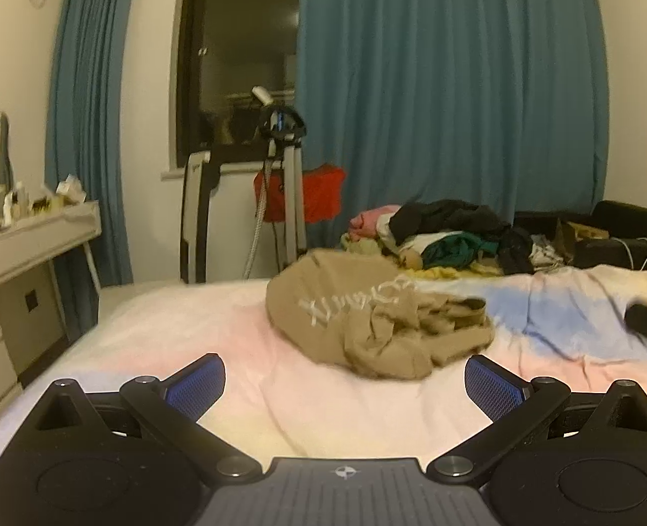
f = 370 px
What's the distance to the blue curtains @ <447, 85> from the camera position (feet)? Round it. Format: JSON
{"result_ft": 5}
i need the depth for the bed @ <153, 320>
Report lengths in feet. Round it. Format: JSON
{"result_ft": 2}
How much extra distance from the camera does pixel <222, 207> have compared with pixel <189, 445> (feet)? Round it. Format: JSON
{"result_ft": 6}
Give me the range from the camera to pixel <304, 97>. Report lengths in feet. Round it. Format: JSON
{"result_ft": 5}
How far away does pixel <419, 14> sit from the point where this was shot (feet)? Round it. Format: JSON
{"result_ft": 5}
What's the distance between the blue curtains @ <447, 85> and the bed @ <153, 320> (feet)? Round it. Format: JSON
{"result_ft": 6}
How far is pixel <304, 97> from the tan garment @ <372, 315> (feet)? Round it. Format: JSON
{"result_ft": 5}
